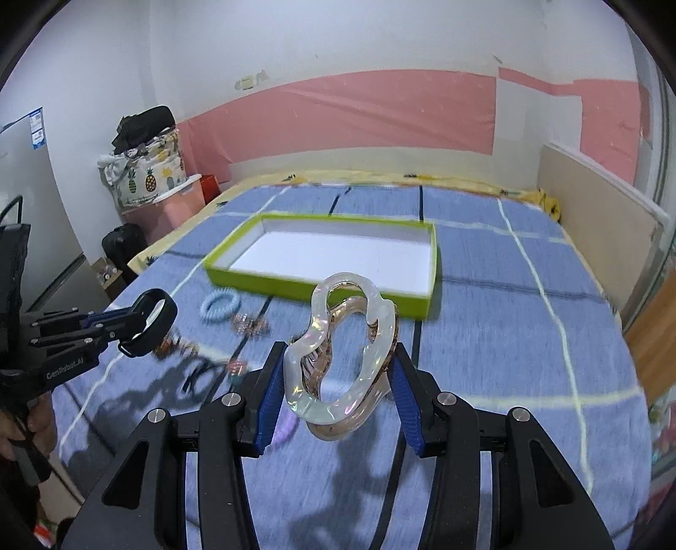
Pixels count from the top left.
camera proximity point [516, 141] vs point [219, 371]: point [219, 371]
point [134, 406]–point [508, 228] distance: 580 mm
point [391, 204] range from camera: 456 mm
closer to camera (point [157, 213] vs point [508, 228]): point [508, 228]
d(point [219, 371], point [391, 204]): 391 mm
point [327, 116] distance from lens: 1276 mm
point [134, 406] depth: 178 mm
